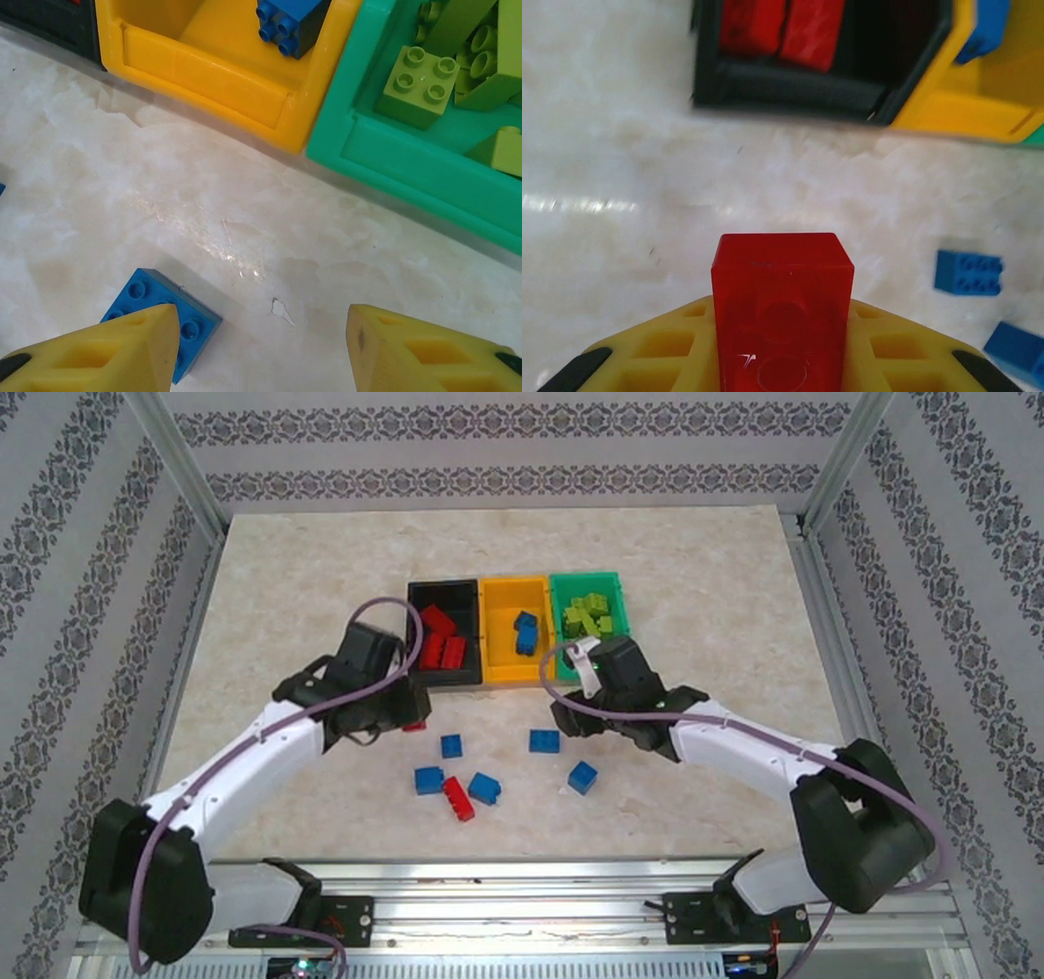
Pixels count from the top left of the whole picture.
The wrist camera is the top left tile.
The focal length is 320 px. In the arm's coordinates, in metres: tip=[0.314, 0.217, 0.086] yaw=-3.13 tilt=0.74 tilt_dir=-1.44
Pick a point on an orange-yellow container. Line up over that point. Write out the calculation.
Orange-yellow container: pixel (212, 73)
Going straight down, the gripper lands at: (278, 308)
Offset right in the image ≈ -0.027 m
Offset up in the image ≈ 0.108 m
Image right, in the arm's axes = (cos(yaw), sin(yaw)) = (cos(-3.13), sin(-3.13)) = (-1.000, -0.012)
Image up, in the arm's axes = (-sin(yaw), cos(yaw)) = (0.012, -1.000)
Move = offset right * image right + offset up * image up = -0.027 * (-1.000, -0.012) + 0.108 * (0.012, -1.000) = (0.028, -0.108) m
Target = tip + move = (0.314, 0.217) + (0.028, -0.108) = (0.342, 0.109) m
Length of the move = sqrt(0.028^2 + (-0.108)^2) = 0.112 m
Lined up to begin with (within 0.02 m)? 0.112 >= 0.02, so no
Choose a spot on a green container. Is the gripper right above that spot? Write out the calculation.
Green container: pixel (407, 155)
Going straight down, the gripper lands at: (278, 308)
Offset right in the image ≈ 0.059 m
Offset up in the image ≈ 0.062 m
Image right, in the arm's axes = (cos(yaw), sin(yaw)) = (cos(-3.13), sin(-3.13)) = (-1.000, -0.012)
Image up, in the arm's axes = (-sin(yaw), cos(yaw)) = (0.012, -1.000)
Move = offset right * image right + offset up * image up = 0.059 * (-1.000, -0.012) + 0.062 * (0.012, -1.000) = (-0.058, -0.063) m
Target = tip + move = (0.314, 0.217) + (-0.058, -0.063) = (0.256, 0.154) m
Length of the move = sqrt((-0.058)^2 + (-0.063)^2) = 0.086 m
Lined up (within 0.02 m)? 0.086 >= 0.02, so no
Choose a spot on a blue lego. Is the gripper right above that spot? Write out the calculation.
Blue lego: pixel (290, 20)
Going straight down, the gripper lands at: (278, 308)
Offset right in the image ≈ 0.012 m
Offset up in the image ≈ 0.146 m
Image right, in the arm's axes = (cos(yaw), sin(yaw)) = (cos(-3.13), sin(-3.13)) = (-1.000, -0.012)
Image up, in the arm's axes = (-sin(yaw), cos(yaw)) = (0.012, -1.000)
Move = offset right * image right + offset up * image up = 0.012 * (-1.000, -0.012) + 0.146 * (0.012, -1.000) = (-0.010, -0.146) m
Target = tip + move = (0.314, 0.217) + (-0.010, -0.146) = (0.304, 0.071) m
Length of the move = sqrt((-0.010)^2 + (-0.146)^2) = 0.146 m
Lined up (within 0.02 m)? 0.146 >= 0.02, so no
